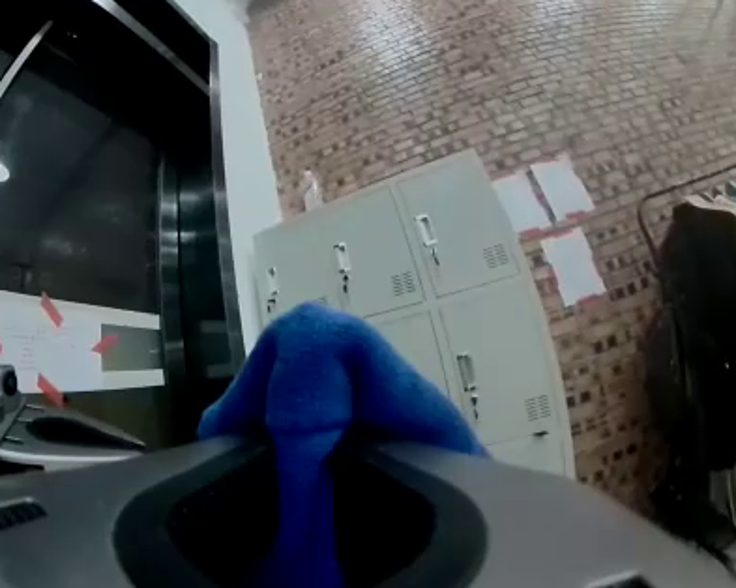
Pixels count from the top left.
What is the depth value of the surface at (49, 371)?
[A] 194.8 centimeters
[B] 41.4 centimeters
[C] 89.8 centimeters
[B]
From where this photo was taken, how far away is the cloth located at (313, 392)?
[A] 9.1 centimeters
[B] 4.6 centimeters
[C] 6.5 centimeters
[A]
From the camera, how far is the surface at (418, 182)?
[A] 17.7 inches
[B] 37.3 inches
[B]
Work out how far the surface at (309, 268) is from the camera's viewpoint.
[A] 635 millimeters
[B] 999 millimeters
[B]
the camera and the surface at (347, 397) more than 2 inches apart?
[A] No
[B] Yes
[B]
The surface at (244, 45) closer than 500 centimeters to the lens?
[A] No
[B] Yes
[B]
